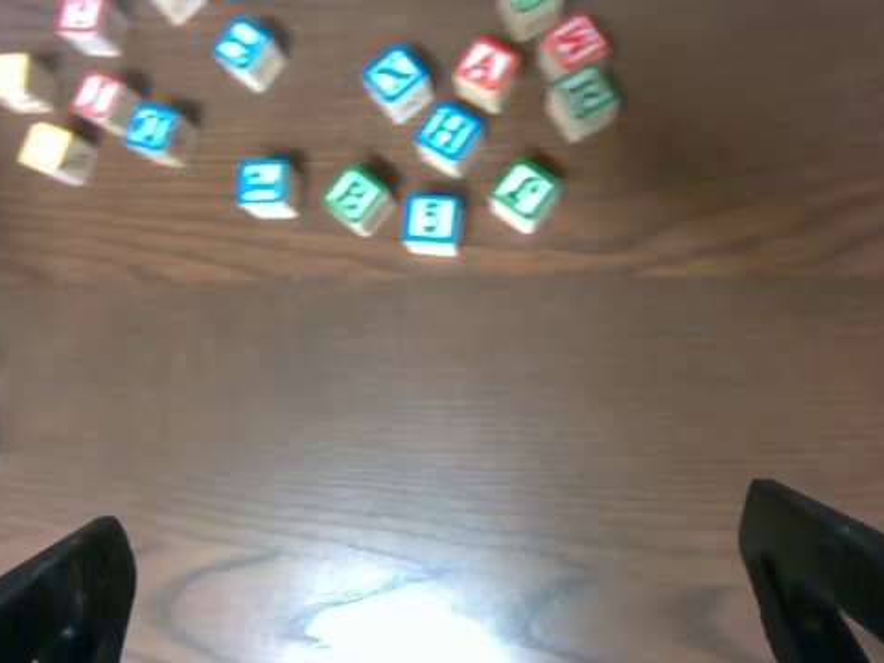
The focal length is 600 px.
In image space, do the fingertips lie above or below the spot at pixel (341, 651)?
above
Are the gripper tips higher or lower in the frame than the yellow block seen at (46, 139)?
lower
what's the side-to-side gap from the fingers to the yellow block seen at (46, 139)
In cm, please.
left by 26.1 centimetres
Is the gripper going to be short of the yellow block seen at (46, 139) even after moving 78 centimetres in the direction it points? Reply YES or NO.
NO
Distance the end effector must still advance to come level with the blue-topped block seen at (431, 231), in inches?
about 11.1 inches
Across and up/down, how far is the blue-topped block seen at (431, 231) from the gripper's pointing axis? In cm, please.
right by 0.8 centimetres / down by 2.5 centimetres
